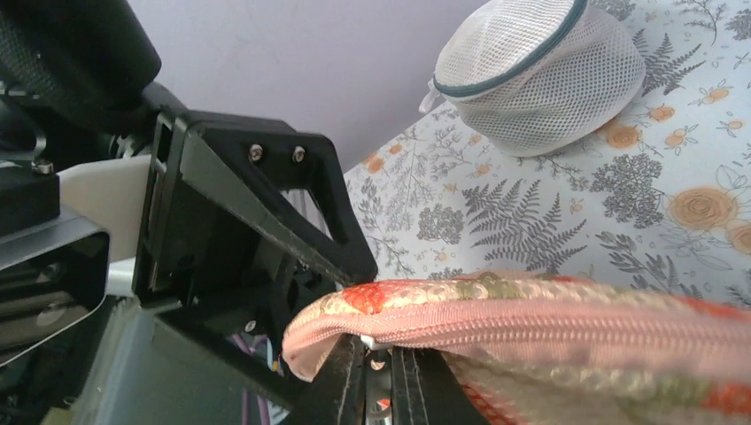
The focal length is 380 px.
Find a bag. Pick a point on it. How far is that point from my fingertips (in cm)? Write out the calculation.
Where the fingertips would meet: at (384, 351), depth ≈ 9.5 cm
Bag: at (538, 75), depth ≈ 34.7 cm
Forward = object depth - fingertip depth = 34.7 - 9.5 = 25.2 cm
Right of the fingertips ≈ 14.7 cm
Down from the fingertips ≈ -16.3 cm
Total distance = sqrt(forward^2 + right^2 + down^2) = sqrt(25.2^2 + 14.7^2 + (-16.3)^2) = 33.4 cm
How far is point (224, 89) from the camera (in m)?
0.565
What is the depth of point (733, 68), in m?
0.355
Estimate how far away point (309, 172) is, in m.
0.169
